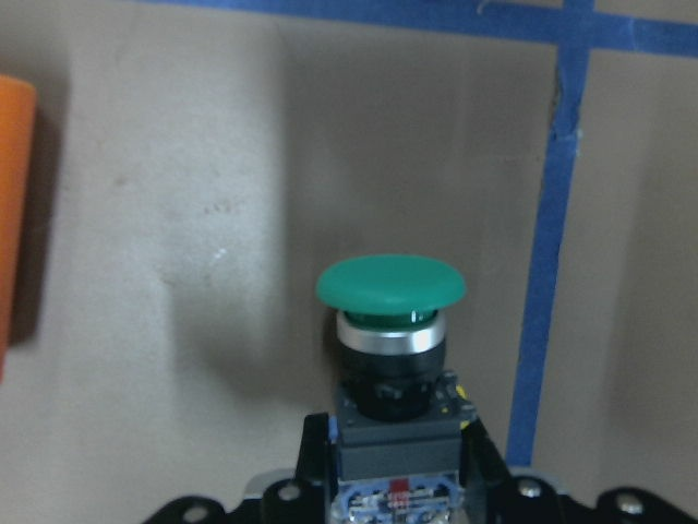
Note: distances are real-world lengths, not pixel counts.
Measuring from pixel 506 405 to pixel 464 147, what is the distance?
9.0 cm

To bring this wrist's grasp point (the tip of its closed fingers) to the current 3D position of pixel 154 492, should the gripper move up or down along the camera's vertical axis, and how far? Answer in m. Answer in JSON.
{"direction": "down", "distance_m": 0.019}

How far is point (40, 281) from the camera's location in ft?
0.490

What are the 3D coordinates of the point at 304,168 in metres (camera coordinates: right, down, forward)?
(-0.014, -0.029, 0.152)

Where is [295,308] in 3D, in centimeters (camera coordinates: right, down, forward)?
(-1.8, 1.4, 16.0)

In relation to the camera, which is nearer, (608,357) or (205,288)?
(205,288)

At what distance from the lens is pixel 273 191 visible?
0.152 metres

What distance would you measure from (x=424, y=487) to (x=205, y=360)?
0.265 feet

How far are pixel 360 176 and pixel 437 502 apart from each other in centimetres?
9.2

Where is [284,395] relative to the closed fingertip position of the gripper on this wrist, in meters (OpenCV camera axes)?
(-0.035, -0.014, 0.006)

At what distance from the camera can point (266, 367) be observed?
0.536 feet

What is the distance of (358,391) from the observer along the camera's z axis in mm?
134

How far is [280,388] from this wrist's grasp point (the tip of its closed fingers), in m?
0.040

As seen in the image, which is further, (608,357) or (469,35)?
(608,357)

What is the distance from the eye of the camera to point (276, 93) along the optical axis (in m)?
0.146

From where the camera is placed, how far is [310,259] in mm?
158

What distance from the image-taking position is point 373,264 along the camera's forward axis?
144 mm

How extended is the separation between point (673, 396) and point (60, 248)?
8.38 inches

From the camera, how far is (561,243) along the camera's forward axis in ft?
0.547

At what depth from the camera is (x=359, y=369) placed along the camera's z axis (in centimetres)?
13.3

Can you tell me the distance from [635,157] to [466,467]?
112 mm

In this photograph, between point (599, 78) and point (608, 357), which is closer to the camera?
point (599, 78)

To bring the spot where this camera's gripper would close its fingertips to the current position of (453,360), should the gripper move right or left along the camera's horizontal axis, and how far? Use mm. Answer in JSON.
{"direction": "right", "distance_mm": 22}

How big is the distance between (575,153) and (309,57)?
88 mm

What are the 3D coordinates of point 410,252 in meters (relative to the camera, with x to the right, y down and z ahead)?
(0.019, -0.004, 0.161)
